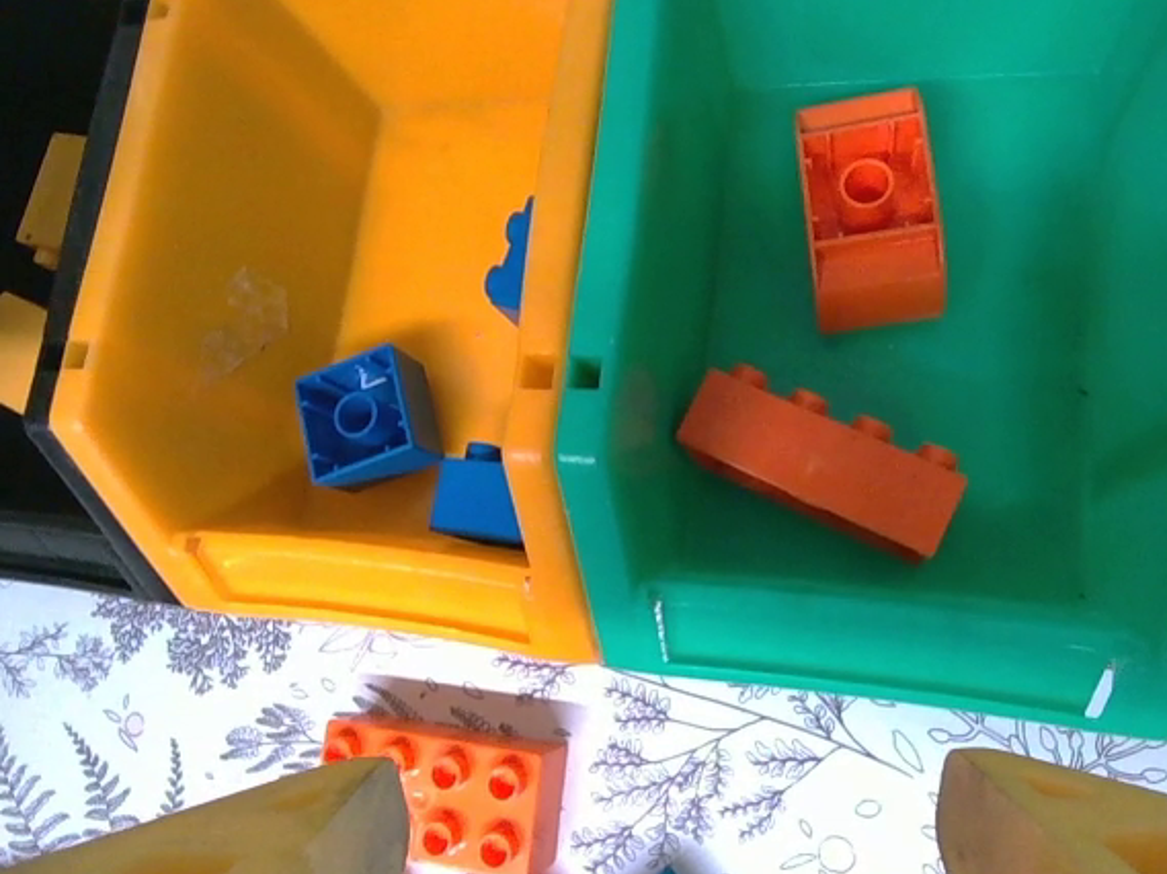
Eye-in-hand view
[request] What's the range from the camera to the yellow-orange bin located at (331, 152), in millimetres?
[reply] Depth: 244 mm.
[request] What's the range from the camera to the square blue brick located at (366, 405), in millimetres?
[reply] Depth: 224 mm.
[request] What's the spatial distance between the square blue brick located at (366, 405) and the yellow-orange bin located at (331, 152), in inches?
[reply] Around 3.3 in.
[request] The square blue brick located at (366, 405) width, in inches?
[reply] It's about 1.4 in across.
